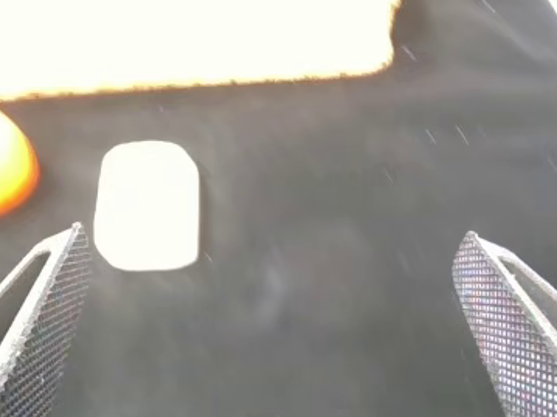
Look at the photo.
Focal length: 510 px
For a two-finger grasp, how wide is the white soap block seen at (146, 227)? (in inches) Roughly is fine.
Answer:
Approx. 3 inches
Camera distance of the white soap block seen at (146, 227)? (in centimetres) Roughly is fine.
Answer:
Approx. 33 centimetres
